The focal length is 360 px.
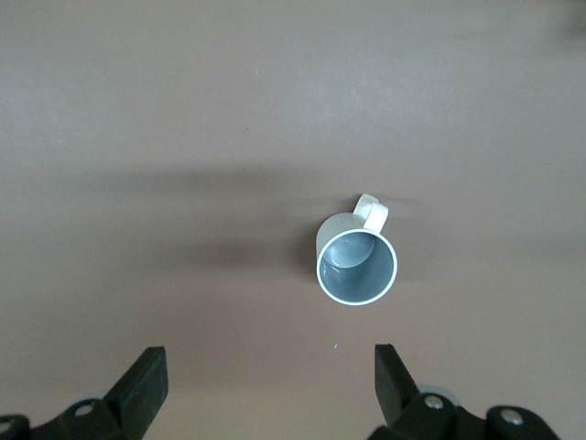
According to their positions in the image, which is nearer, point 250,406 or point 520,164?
point 520,164

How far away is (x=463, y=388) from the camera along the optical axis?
0.497 m

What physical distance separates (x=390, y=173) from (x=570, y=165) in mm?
213

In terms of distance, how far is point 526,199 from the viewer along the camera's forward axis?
16.84 inches

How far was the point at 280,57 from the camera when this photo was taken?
0.396 metres

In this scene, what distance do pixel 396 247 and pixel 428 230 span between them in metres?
0.044

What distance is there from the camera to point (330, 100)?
1.332 ft

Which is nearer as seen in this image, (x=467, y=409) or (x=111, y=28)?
(x=111, y=28)

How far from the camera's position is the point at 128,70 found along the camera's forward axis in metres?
0.404

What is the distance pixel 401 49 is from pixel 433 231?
216 mm

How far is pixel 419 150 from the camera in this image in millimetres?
417

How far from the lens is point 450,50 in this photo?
38.9cm

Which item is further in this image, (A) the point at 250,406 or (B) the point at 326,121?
(A) the point at 250,406

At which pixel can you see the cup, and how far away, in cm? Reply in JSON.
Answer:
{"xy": [356, 262], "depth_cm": 45.2}

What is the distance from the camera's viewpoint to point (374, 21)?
0.384 meters

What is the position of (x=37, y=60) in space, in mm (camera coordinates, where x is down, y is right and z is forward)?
(-186, -296, 404)

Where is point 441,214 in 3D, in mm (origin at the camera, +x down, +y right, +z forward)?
(-8, 181, 436)

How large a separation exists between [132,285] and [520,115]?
1.721ft
